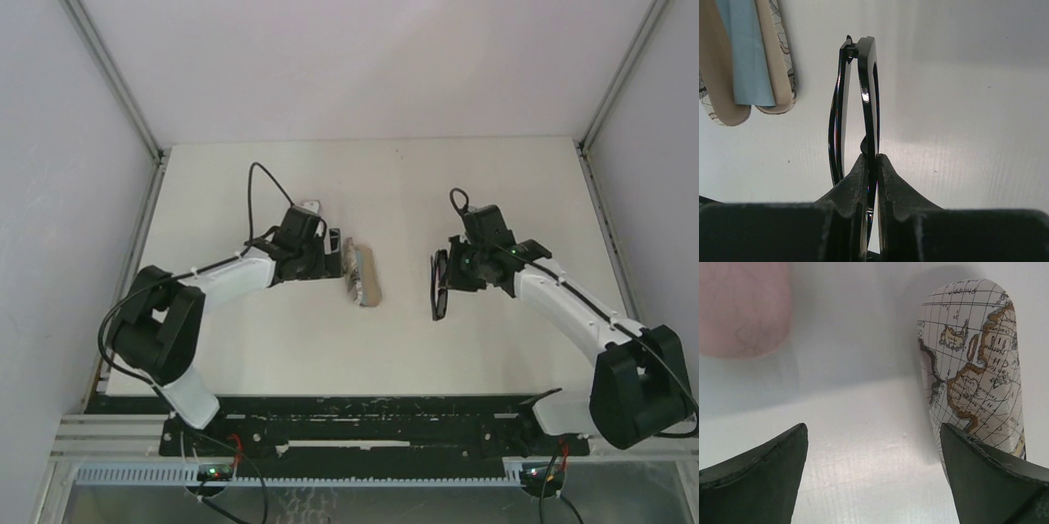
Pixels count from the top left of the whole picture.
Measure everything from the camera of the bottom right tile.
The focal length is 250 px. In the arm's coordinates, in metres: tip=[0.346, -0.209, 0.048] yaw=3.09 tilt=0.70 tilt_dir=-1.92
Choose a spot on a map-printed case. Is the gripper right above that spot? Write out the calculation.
Map-printed case: pixel (976, 375)
Going straight down, the gripper lands at: (861, 412)
Error right in the image ≈ 0.044 m
Error up in the image ≈ 0.034 m
Image right, in the arm's axes = (cos(yaw), sin(yaw)) = (cos(3.09), sin(3.09)) = (-0.999, 0.052)
Image up, in the arm's axes = (-sin(yaw), cos(yaw)) = (-0.052, -0.999)
Move = error right × image right + error up × image up = 0.044 × (-0.999, 0.052) + 0.034 × (-0.052, -0.999) = (-0.046, -0.032) m
New position = tip + move = (0.346, -0.209) + (-0.046, -0.032) = (0.300, -0.241) m
Distance to move = √((-0.046)² + (-0.032)²) = 0.056 m
Lined up (within 0.02 m)? 0.056 ≥ 0.02, so no
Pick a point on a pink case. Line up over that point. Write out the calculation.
Pink case: pixel (724, 307)
Going straight down, the gripper lands at: (861, 412)
Error right in the image ≈ -0.085 m
Error up in the image ≈ 0.072 m
Image right, in the arm's axes = (cos(yaw), sin(yaw)) = (cos(3.09), sin(3.09)) = (-0.999, 0.052)
Image up, in the arm's axes = (-sin(yaw), cos(yaw)) = (-0.052, -0.999)
Move = error right × image right + error up × image up = -0.085 × (-0.999, 0.052) + 0.072 × (-0.052, -0.999) = (0.081, -0.076) m
New position = tip + move = (0.346, -0.209) + (0.081, -0.076) = (0.427, -0.285) m
Distance to move = √(0.081² + (-0.076)²) = 0.111 m
Lined up already (within 0.02 m)? 0.111 ≥ 0.02, so no
